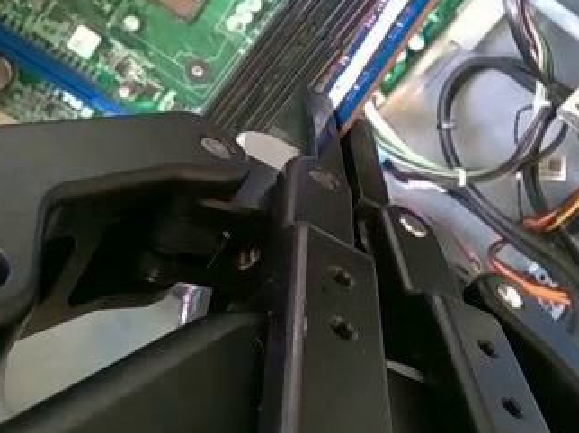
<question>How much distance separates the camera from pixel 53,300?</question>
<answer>9.5 cm</answer>
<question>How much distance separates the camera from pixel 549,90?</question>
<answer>30.8 cm</answer>
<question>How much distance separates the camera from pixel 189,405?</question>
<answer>7.2 cm</answer>
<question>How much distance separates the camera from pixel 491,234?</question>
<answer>39.9 cm</answer>
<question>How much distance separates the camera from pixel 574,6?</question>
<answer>32.9 cm</answer>
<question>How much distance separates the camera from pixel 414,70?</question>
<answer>34.8 cm</answer>
